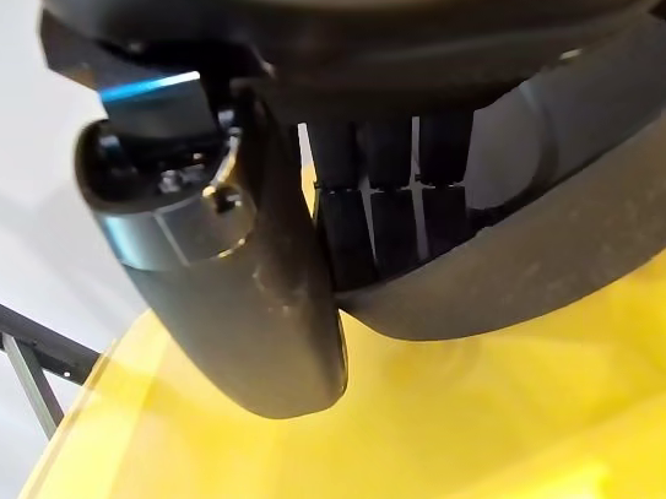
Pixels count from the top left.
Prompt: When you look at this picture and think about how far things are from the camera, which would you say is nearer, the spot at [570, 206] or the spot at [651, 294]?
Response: the spot at [570, 206]

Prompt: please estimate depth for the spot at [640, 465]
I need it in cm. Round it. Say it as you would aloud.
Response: eight centimetres

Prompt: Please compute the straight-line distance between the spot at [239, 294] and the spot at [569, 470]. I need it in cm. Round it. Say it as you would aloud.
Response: nine centimetres

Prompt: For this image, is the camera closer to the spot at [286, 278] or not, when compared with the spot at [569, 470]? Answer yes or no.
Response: yes

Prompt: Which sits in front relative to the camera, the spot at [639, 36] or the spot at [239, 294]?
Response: the spot at [239, 294]

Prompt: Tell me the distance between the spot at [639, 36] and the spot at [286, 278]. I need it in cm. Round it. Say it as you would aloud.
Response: thirteen centimetres

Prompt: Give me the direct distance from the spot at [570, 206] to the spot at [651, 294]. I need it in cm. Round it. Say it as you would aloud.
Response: six centimetres

